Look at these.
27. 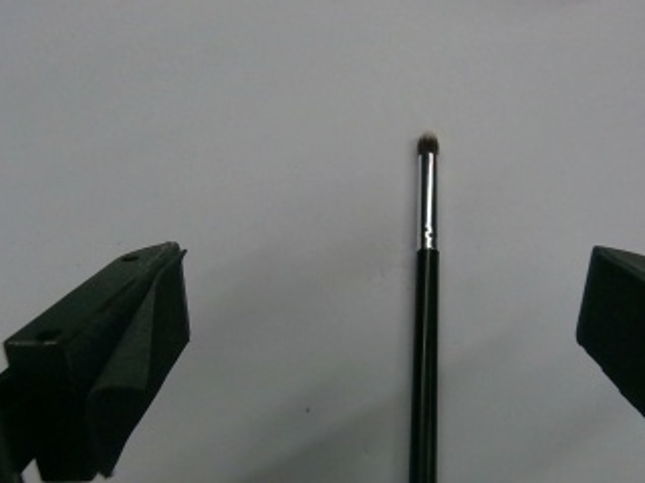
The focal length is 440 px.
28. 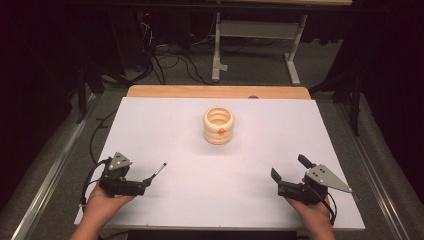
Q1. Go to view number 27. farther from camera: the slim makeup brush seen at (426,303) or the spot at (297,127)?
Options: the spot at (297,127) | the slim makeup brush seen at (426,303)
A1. the spot at (297,127)

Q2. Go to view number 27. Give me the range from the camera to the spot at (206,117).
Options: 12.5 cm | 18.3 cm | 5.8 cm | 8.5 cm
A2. 18.3 cm

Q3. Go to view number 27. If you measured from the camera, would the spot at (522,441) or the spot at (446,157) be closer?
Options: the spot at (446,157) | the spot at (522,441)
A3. the spot at (522,441)

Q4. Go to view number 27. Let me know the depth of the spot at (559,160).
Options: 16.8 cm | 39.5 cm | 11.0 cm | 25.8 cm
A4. 16.8 cm

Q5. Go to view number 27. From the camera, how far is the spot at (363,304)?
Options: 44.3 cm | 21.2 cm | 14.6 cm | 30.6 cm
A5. 14.6 cm

